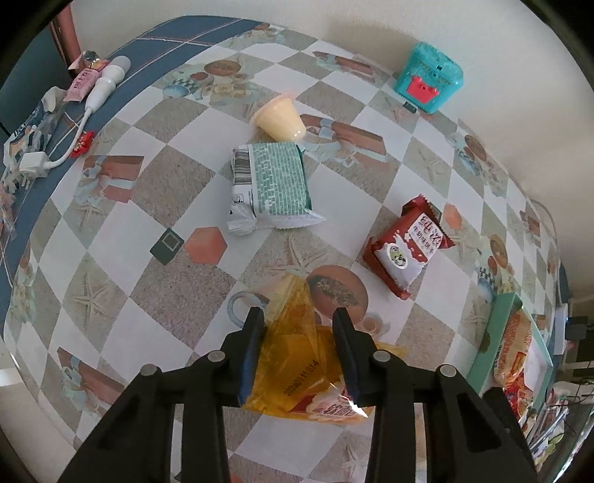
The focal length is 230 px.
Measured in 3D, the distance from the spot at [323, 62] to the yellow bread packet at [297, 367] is 35.6 cm.
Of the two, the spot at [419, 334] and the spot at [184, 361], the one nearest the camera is the spot at [184, 361].
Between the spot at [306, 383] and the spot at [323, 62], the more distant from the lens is the spot at [323, 62].
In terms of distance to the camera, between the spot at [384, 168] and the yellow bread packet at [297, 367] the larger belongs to the spot at [384, 168].
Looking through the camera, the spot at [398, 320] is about 17.0 cm away.
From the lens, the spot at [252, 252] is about 16.3 cm away.
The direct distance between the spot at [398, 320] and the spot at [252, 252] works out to 12.9 cm.
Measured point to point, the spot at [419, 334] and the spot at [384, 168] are 15.9 cm apart.
